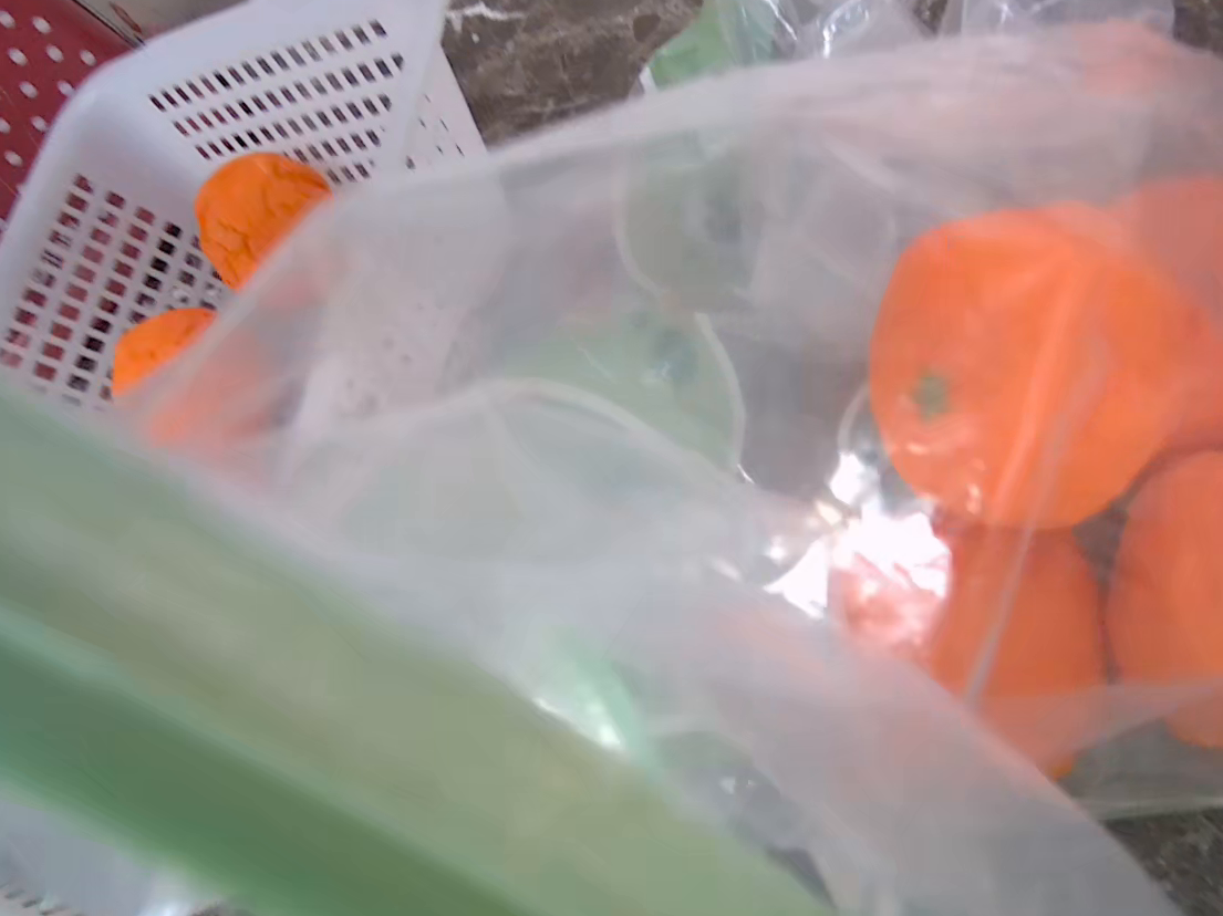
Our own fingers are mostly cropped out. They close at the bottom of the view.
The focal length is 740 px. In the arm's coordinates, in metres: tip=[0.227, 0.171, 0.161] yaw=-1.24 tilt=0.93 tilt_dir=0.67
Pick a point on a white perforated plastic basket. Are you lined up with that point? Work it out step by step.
White perforated plastic basket: at (317, 75)
Going straight down, the gripper lands at: (683, 894)
Offset right in the image ≈ -0.214 m
Offset up in the image ≈ 0.298 m
Image right, in the arm's axes = (cos(yaw), sin(yaw)) = (cos(-1.24), sin(-1.24)) = (0.325, -0.946)
Image up, in the arm's axes = (-sin(yaw), cos(yaw)) = (0.946, 0.325)
Move = offset right × image right + offset up × image up = -0.214 × (0.325, -0.946) + 0.298 × (0.946, 0.325) = (0.212, 0.299) m
New position = tip + move = (0.227, 0.171) + (0.212, 0.299) = (0.439, 0.470) m
Length of the move = √(0.212² + 0.299²) = 0.367 m
Lined up (within 0.02 m)? 0.367 ≥ 0.02, so no
